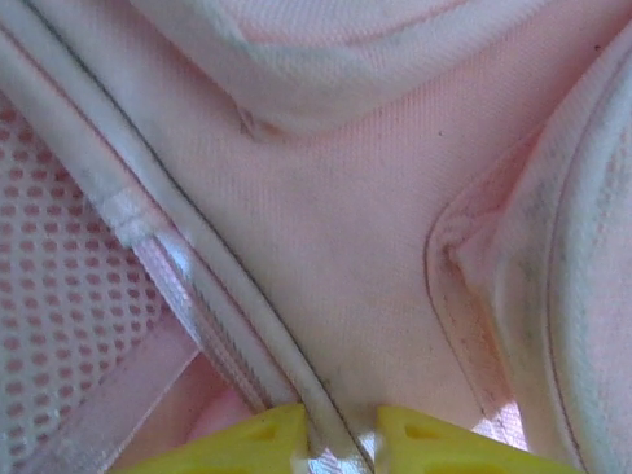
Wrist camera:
Checking: how far is point x=341, y=78 from my camera right now? Tell me briefly.
=> Close to 88 mm.
How far is point x=56, y=383 from where the picture was taken? Tell me briefly.
=> It's 90 mm away.
Quick one: depth of point x=460, y=407? Tell me briefly.
=> Somewhere near 108 mm.
What's the distance from my viewpoint to point x=321, y=292? Tell me briefly.
=> Depth: 98 mm.
Find the depth of point x=425, y=378. Tell me briefly.
=> I'd say 104 mm.
How far does point x=302, y=434 lie from the point of view of this shot? Tell me briefly.
=> Approximately 84 mm.
Could you estimate how far point x=228, y=352 is from the camera? Tell me briefly.
=> Close to 90 mm.
What's the length of the vector from point x=228, y=352 to point x=460, y=407? Tell me briefly.
=> It comes to 53 mm.
